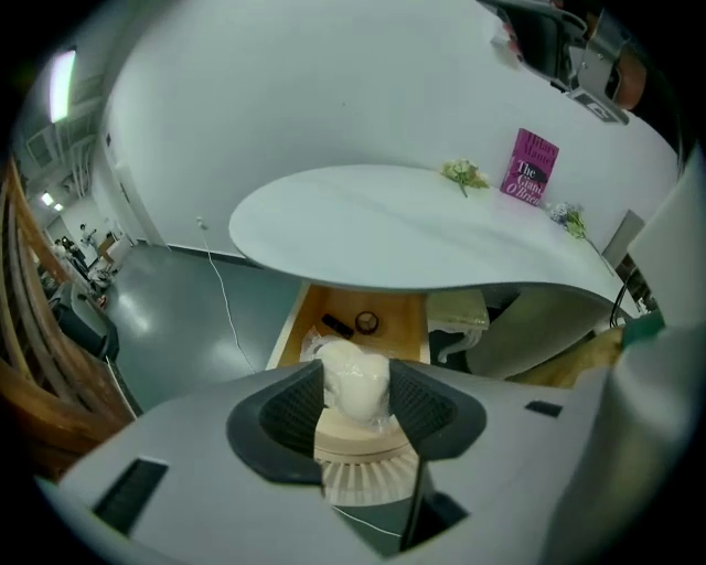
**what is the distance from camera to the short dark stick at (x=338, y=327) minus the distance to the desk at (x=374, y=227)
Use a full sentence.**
Subtracting the depth of the desk at (x=374, y=227) from that of the short dark stick at (x=338, y=327) gives 0.139 m.

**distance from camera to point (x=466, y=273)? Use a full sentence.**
Point (x=466, y=273) sits 0.141 m from the camera.

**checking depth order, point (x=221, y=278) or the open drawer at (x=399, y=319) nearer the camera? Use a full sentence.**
Depth-wise, of point (x=221, y=278) and the open drawer at (x=399, y=319), the nearer is the open drawer at (x=399, y=319).

